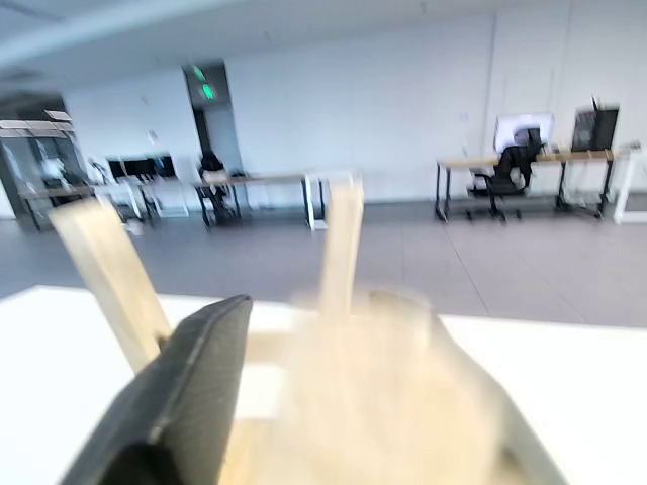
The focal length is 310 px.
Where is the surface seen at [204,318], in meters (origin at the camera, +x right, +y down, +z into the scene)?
(-0.029, 0.013, 0.076)

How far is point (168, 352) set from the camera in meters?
0.067

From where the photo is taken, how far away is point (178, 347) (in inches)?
2.68

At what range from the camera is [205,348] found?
69 millimetres

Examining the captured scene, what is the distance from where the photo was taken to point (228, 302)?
8.8cm

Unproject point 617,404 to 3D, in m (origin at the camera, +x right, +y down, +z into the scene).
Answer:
(0.277, 0.130, 0.281)

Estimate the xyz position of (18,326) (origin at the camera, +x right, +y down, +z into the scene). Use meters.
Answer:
(-0.507, 0.104, 0.509)

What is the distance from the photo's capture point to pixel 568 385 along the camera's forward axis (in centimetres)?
30.7

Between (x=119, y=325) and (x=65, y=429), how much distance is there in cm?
21.7

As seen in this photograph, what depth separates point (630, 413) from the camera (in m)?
0.272

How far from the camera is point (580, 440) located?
10.13 inches

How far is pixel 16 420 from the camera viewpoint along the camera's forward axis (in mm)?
322

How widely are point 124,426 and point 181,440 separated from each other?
1.0 centimetres

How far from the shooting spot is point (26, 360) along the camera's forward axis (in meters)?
0.422

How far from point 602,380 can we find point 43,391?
2.024 ft
